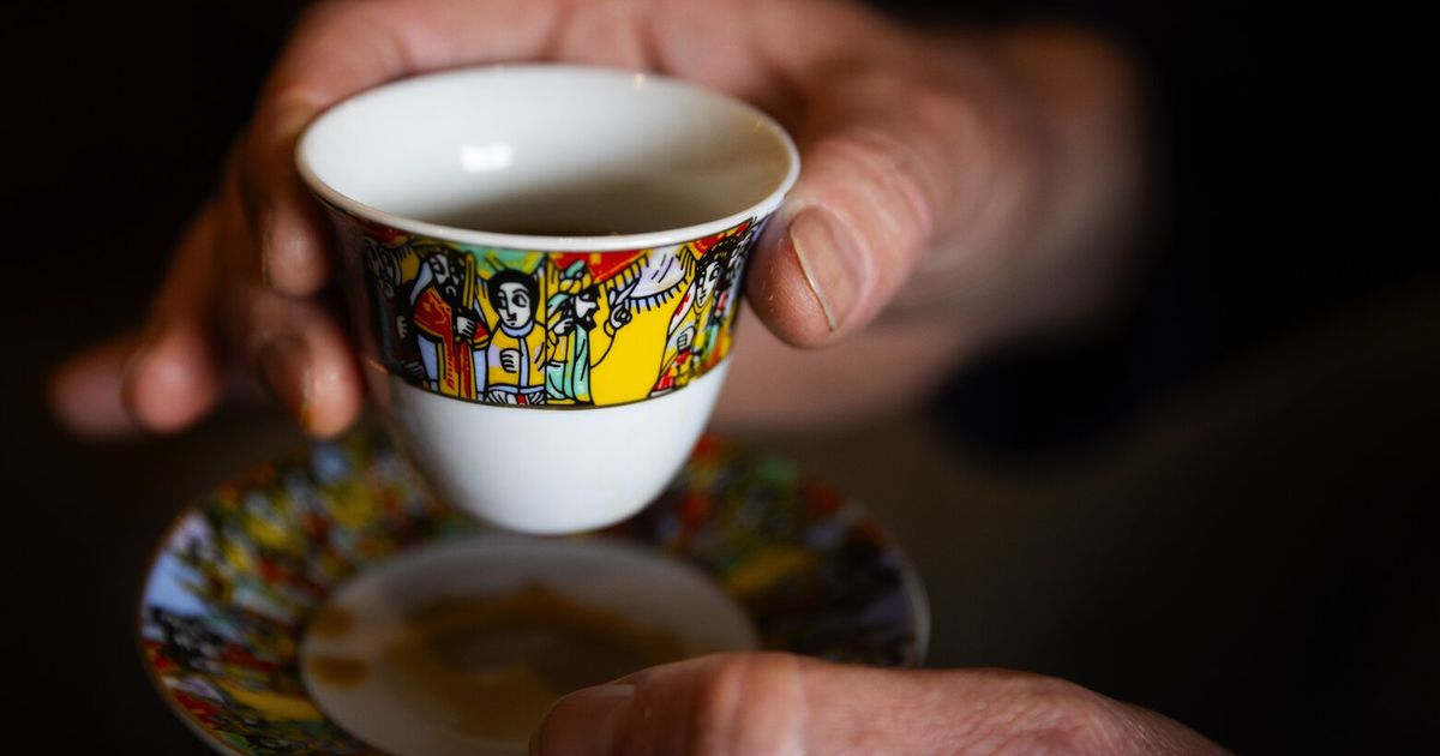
what is distance of the point at (556, 1) to the camera
Answer in centimeters. -> Estimated at 27.6cm.
what depth is the cup rim near (549, 240) at
Answer in centimeters. -> Estimated at 18.6cm.
Estimate the distance from the camera to the point at (855, 535). Answer in centimeters. -> About 25.5cm.
